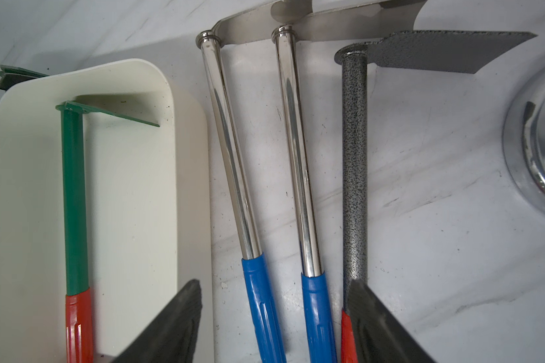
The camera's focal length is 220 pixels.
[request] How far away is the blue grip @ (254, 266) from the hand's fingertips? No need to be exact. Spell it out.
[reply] One hundred forty-nine millimetres.
